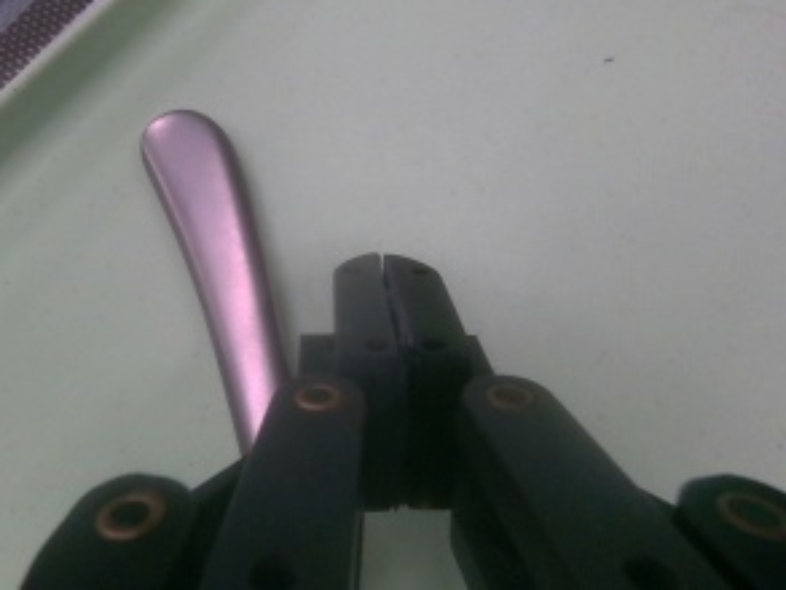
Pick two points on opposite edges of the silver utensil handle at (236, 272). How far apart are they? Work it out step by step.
Physical size ≈ 1.5 cm
Edge pixels: (196, 286), (265, 263)
Size in pixels = √((265 − 196)² + (286 − 263)²) = 73 px
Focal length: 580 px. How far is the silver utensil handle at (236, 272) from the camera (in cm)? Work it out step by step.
Depth = focal length × physical size ÷ size in pixels = 580 × 1.5 ÷ 73 = 11.9 cm
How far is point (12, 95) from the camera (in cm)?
12.1
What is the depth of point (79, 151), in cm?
12.7
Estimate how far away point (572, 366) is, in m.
0.114
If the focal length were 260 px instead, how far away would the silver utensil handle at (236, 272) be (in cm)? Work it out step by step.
Depth = focal length × physical size ÷ size in pixels = 260 × 1.5 ÷ 73 = 5.3 cm
